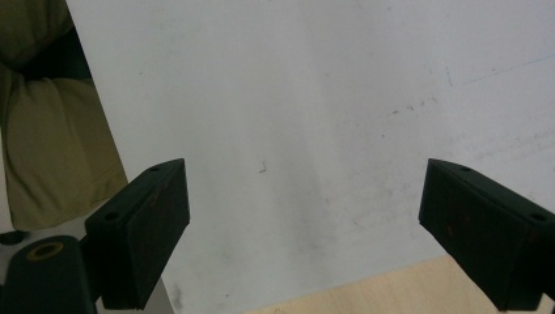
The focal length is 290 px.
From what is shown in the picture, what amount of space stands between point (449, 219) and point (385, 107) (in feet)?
0.468

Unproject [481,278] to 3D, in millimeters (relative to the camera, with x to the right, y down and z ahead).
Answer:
(54, 32, 74)

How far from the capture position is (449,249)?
0.086m

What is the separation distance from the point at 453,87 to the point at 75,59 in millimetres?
506

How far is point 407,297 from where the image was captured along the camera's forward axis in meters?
0.242

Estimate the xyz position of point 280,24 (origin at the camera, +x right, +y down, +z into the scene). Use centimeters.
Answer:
(0.3, -9.7, 20.8)

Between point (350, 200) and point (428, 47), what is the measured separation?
0.420ft

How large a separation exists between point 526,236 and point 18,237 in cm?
110.0

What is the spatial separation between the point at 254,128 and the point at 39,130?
287mm

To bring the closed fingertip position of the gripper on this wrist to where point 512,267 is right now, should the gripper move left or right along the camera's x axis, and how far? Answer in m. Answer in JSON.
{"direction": "right", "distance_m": 0.045}

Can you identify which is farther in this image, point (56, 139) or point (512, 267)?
point (56, 139)

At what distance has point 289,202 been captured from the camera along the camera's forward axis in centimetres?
21.8

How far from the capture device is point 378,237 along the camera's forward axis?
22.0 centimetres

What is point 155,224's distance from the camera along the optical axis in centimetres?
7.5

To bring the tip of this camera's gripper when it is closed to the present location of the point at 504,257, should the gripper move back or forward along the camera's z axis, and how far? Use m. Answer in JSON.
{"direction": "back", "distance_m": 0.046}

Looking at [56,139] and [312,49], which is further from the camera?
[56,139]

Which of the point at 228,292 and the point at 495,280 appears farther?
the point at 228,292

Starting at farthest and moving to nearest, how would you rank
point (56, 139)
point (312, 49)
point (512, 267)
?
point (56, 139), point (312, 49), point (512, 267)

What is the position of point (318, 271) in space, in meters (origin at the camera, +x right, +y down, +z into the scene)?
(0.032, 0.090, 0.222)

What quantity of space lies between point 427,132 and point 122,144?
0.759ft

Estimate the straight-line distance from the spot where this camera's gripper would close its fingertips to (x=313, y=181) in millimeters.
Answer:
107

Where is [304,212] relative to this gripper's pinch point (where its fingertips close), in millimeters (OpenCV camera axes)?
(12, 37, 106)

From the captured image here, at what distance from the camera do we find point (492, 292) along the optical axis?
71mm

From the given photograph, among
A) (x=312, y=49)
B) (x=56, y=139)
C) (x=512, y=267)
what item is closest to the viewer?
(x=512, y=267)

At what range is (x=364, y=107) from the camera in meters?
0.213

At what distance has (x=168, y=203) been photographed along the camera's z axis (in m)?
0.083

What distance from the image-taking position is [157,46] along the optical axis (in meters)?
0.210
